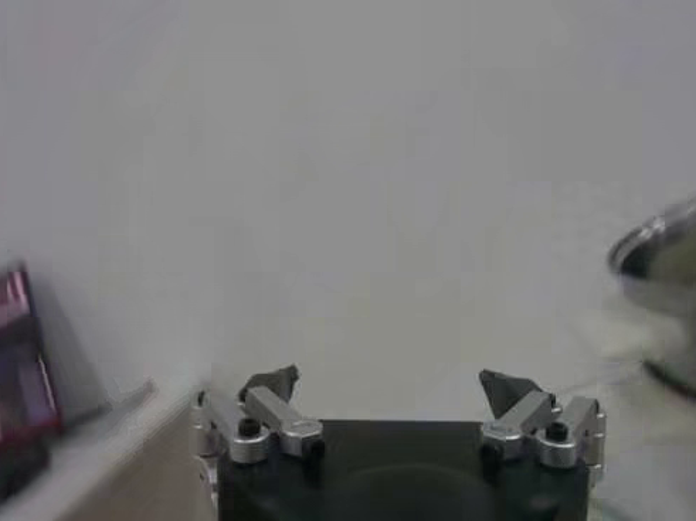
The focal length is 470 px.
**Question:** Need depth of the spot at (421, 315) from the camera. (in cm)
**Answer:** 60.6

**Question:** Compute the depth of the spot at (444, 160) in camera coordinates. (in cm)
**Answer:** 57.6

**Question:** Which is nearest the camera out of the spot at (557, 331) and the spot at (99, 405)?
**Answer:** spot at (557, 331)

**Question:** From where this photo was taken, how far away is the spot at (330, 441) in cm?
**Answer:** 15.6

